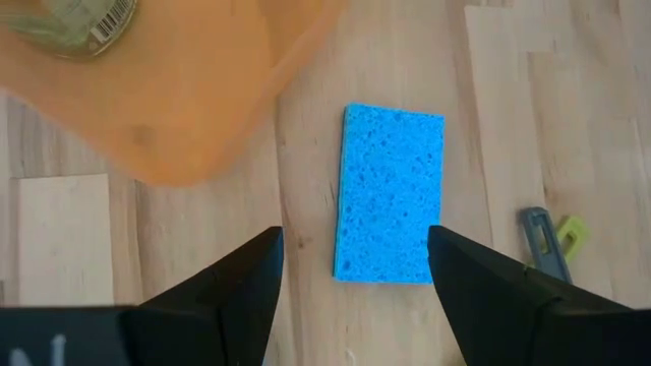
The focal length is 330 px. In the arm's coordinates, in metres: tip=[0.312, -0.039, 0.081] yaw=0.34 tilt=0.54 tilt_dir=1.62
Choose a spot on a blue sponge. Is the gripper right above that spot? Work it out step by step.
Blue sponge: at (391, 193)
Where the gripper would land: (320, 242)
Error right in the image ≈ 0.039 m
Error up in the image ≈ 0.027 m
Image right, in the arm's axes = (cos(yaw), sin(yaw)) = (cos(0.34), sin(0.34)) = (0.943, 0.333)
Image up, in the arm's axes = (-sin(yaw), cos(yaw)) = (-0.333, 0.943)
Move = error right × image right + error up × image up = 0.039 × (0.943, 0.333) + 0.027 × (-0.333, 0.943) = (0.028, 0.038) m
New position = tip + move = (0.312, -0.039) + (0.028, 0.038) = (0.340, -0.001) m
Length of the move = √(0.028² + 0.038²) = 0.047 m
Lined up (within 0.02 m)? 0.047 ≥ 0.02, so no
